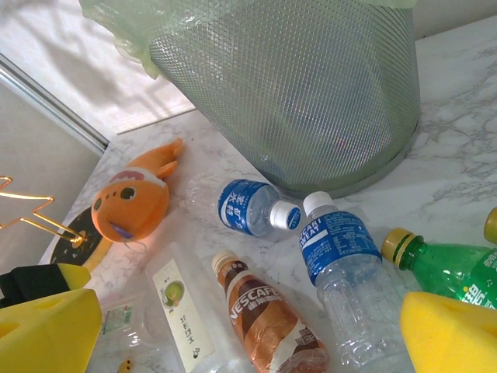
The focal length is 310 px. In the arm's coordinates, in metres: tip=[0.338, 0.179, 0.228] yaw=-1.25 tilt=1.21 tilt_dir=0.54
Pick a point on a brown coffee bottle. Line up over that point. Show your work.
Brown coffee bottle: at (264, 318)
Where the gripper would land: below the picture
Error right in the picture ≈ -0.072 m
Error up in the picture ≈ 0.052 m
Picture right, in the arm's axes = (cos(yaw), sin(yaw)) = (cos(-1.25), sin(-1.25)) = (0.315, -0.949)
Picture up, in the arm's axes = (-sin(yaw), cos(yaw)) = (0.949, 0.315)
Move = error right × picture right + error up × picture up = -0.072 × (0.315, -0.949) + 0.052 × (0.949, 0.315) = (0.027, 0.085) m
Target = tip + move = (0.338, 0.179) + (0.027, 0.085) = (0.365, 0.264) m
Distance to move = √(0.027² + 0.085²) = 0.089 m
Already lined up (within 0.02 m)? 0.089 ≥ 0.02, so no
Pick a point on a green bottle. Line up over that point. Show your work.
Green bottle: at (450, 268)
Where the gripper would land: below the picture
Error right in the picture ≈ 0.069 m
Error up in the picture ≈ 0.062 m
Picture right, in the arm's axes = (cos(yaw), sin(yaw)) = (cos(-1.25), sin(-1.25)) = (0.315, -0.949)
Picture up, in the arm's axes = (-sin(yaw), cos(yaw)) = (0.949, 0.315)
Move = error right × picture right + error up × picture up = 0.069 × (0.315, -0.949) + 0.062 × (0.949, 0.315) = (0.081, -0.046) m
Target = tip + move = (0.338, 0.179) + (0.081, -0.046) = (0.419, 0.133) m
Distance to move = √(0.081² + (-0.046)²) = 0.093 m
Already lined up (within 0.02 m)? 0.093 ≥ 0.02, so no
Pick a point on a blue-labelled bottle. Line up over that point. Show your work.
Blue-labelled bottle: at (341, 256)
Where the gripper would land: below the picture
Error right in the picture ≈ 0.000 m
Error up in the picture ≈ 0.088 m
Picture right, in the arm's axes = (cos(yaw), sin(yaw)) = (cos(-1.25), sin(-1.25)) = (0.315, -0.949)
Picture up, in the arm's axes = (-sin(yaw), cos(yaw)) = (0.949, 0.315)
Move = error right × picture right + error up × picture up = 0.000 × (0.315, -0.949) + 0.088 × (0.949, 0.315) = (0.084, 0.028) m
Target = tip + move = (0.338, 0.179) + (0.084, 0.028) = (0.422, 0.207) m
Distance to move = √(0.084² + 0.028²) = 0.089 m
Already lined up (within 0.02 m)? 0.089 ≥ 0.02, so no
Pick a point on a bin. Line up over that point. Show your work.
Bin: at (311, 93)
Where the gripper would land: below the picture
Error right in the picture ≈ 0.023 m
Error up in the picture ≈ 0.178 m
Picture right, in the arm's axes = (cos(yaw), sin(yaw)) = (cos(-1.25), sin(-1.25)) = (0.315, -0.949)
Picture up, in the arm's axes = (-sin(yaw), cos(yaw)) = (0.949, 0.315)
Move = error right × picture right + error up × picture up = 0.023 × (0.315, -0.949) + 0.178 × (0.949, 0.315) = (0.176, 0.034) m
Target = tip + move = (0.338, 0.179) + (0.176, 0.034) = (0.514, 0.213) m
Distance to move = √(0.176² + 0.034²) = 0.179 m
Already lined up (within 0.02 m)? 0.179 ≥ 0.02, so no
